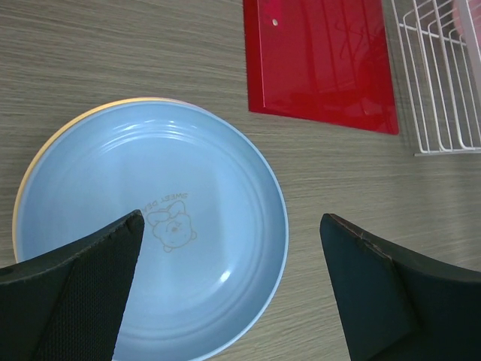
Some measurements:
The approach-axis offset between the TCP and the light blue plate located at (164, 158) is 10.0 cm.
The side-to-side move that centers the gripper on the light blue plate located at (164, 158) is 6.3 cm to the left.
